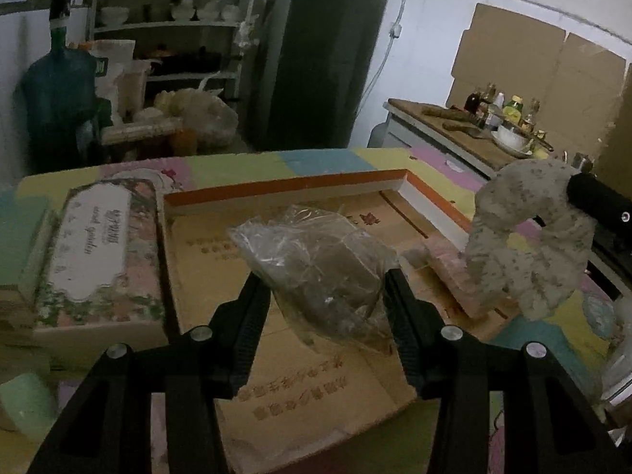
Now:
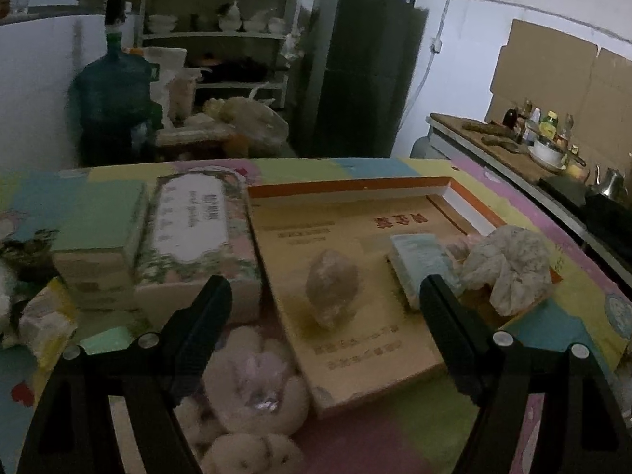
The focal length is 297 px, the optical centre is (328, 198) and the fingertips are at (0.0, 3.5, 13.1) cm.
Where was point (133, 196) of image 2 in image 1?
[36, 217]
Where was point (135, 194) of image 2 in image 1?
[39, 214]
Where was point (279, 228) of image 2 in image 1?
[204, 241]
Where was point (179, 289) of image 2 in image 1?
[72, 334]
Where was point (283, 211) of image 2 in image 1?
[212, 219]
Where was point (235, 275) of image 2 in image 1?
[129, 316]
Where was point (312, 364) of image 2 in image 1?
[236, 414]
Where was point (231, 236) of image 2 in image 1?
[129, 263]
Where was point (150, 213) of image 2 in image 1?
[53, 236]
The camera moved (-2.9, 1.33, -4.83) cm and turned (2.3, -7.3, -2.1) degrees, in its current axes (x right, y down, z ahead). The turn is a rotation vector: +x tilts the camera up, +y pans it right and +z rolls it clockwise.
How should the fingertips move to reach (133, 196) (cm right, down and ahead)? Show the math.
Match in image 1: (36, 217)
Lens distortion: too large to triangulate
Estimated depth ≈ 19.8 cm
Right of the camera ≈ -15.4 cm
Down from the camera ≈ -0.2 cm
From the fingertips = (right, down, depth) - fingertips = (-15.4, -0.2, 19.8) - (0.0, 3.5, 13.1) = (-15.4, -3.7, 6.7) cm
Between the fingers? no
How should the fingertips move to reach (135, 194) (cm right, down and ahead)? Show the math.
Match in image 1: (39, 214)
Lens distortion: too large to triangulate
Estimated depth ≈ 20.1 cm
Right of the camera ≈ -15.5 cm
Down from the camera ≈ -0.4 cm
From the fingertips = (right, down, depth) - fingertips = (-15.5, -0.4, 20.1) - (0.0, 3.5, 13.1) = (-15.5, -3.9, 7.0) cm
Between the fingers? no
